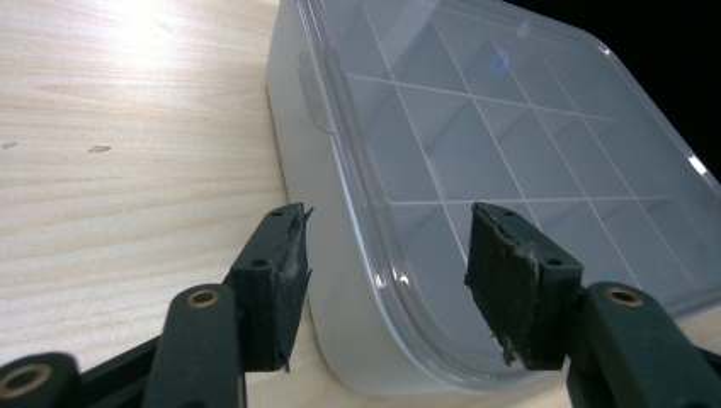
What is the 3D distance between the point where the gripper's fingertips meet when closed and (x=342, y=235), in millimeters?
31

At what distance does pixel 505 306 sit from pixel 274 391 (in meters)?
0.120

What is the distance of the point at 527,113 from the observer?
9.97 inches

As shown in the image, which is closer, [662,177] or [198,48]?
[198,48]

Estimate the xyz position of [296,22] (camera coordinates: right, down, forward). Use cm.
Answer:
(-3.1, -8.7, 17.6)

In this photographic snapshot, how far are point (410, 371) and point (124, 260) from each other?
0.130 meters

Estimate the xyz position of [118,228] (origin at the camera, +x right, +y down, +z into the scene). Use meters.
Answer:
(-0.109, 0.011, 0.165)

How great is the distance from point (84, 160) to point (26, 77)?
5.4 centimetres

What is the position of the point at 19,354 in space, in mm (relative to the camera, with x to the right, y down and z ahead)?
(-122, 54, 132)

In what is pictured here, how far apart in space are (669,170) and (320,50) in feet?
0.932

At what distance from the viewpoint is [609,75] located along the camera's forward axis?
1.078ft

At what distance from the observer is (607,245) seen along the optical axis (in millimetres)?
219

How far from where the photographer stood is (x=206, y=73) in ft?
0.755

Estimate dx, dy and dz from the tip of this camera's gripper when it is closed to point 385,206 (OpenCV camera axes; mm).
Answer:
(-1, -7, 13)

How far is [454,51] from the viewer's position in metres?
0.248

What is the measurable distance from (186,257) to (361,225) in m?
0.097

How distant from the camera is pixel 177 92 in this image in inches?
8.42

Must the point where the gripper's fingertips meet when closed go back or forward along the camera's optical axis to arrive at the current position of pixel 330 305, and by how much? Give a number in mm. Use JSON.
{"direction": "forward", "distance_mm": 40}

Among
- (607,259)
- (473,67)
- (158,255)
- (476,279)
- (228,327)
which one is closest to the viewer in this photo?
(228,327)

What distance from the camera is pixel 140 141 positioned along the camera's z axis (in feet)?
0.622

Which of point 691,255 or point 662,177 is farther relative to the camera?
point 662,177

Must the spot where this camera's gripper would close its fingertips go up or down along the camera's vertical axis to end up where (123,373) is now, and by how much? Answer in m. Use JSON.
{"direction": "down", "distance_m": 0.021}

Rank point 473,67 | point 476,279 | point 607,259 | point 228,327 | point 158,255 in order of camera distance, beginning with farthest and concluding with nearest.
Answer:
point 473,67 > point 607,259 > point 158,255 > point 476,279 > point 228,327

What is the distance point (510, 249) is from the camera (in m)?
0.081

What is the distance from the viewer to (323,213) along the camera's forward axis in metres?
0.157
